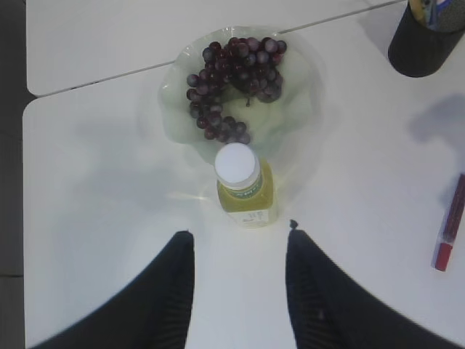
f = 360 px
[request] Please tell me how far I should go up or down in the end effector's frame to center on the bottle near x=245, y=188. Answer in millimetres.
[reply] Down: 69 millimetres.
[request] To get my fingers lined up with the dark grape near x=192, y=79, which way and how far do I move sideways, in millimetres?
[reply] Left: 64 millimetres.
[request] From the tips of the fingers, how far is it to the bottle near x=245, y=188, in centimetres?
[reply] ~21.1 centimetres.
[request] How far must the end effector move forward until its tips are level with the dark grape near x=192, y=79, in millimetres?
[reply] ~428 millimetres.
